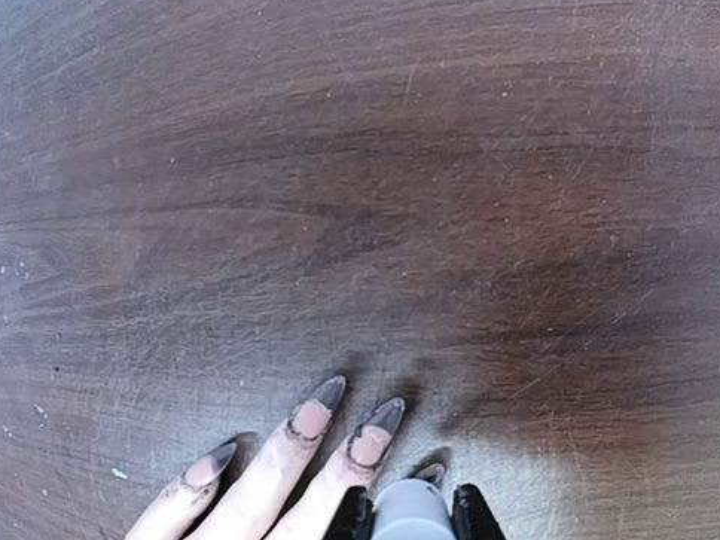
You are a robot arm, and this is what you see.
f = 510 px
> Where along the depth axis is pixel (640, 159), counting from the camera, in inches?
4.7
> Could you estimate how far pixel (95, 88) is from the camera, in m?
0.194
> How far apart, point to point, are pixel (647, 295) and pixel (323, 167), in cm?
10.2
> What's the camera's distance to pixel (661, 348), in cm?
11.9
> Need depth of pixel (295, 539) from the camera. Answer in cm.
13.5
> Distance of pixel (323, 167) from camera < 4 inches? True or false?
False.
